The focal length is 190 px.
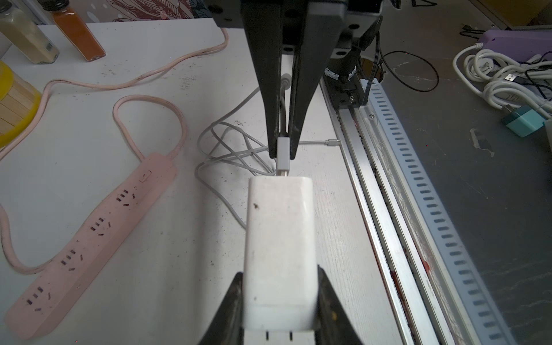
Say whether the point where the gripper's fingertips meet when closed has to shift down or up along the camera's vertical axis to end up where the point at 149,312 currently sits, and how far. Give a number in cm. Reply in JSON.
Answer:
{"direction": "down", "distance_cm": 11.5}

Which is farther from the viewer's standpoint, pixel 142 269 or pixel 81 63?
pixel 81 63

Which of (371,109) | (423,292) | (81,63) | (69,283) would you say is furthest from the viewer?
(81,63)

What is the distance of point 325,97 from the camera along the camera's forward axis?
40.8 centimetres

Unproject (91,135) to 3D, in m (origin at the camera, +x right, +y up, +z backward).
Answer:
(-0.332, 0.056, -0.350)

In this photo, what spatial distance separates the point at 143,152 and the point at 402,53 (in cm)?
60.8

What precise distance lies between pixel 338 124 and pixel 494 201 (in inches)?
10.63

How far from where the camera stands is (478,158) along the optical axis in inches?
13.52

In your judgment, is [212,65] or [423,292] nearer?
[423,292]

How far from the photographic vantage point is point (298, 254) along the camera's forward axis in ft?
0.26

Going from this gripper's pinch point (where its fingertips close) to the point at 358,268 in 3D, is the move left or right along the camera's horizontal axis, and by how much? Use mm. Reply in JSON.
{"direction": "right", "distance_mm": 114}

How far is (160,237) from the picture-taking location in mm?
276

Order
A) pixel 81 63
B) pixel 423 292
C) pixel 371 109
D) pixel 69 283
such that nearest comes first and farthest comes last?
pixel 69 283
pixel 423 292
pixel 371 109
pixel 81 63

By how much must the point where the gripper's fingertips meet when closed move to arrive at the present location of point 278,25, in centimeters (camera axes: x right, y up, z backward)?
(0.2, 11.8, -0.2)

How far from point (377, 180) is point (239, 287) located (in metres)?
0.32

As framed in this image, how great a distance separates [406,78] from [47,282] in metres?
0.67

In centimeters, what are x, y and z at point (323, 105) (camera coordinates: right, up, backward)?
(10.0, 12.1, -39.7)

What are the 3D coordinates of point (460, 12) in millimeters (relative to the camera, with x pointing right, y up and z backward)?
(544, 427, -565)

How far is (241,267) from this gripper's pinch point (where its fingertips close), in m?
0.19

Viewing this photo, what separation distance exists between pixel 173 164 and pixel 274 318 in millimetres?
287

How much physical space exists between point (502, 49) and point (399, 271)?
0.53 metres

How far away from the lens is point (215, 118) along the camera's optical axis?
0.37 metres

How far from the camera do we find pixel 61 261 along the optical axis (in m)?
0.23

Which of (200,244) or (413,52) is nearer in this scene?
(200,244)

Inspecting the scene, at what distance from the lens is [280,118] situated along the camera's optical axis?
12.8 centimetres

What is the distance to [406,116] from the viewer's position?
38.5 cm

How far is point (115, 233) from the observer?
0.25 metres
